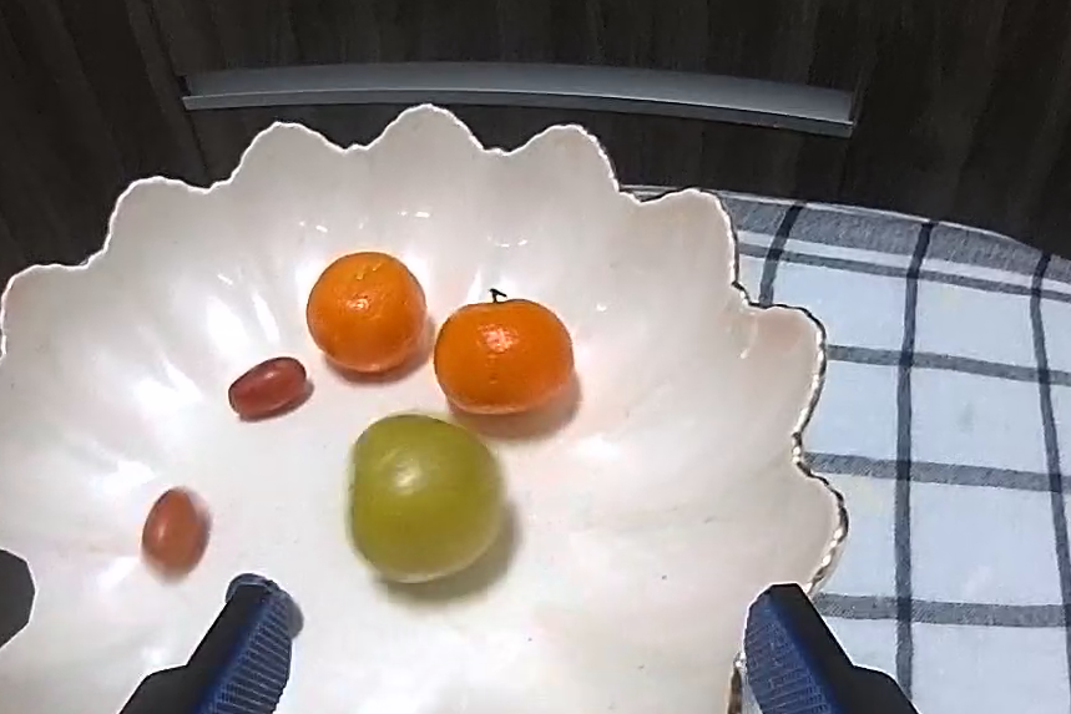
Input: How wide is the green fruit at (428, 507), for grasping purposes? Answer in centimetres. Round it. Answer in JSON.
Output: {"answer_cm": 4}
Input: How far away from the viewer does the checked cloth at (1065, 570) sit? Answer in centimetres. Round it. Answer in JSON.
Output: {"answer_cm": 21}
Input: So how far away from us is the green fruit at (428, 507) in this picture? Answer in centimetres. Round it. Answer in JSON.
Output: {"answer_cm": 20}
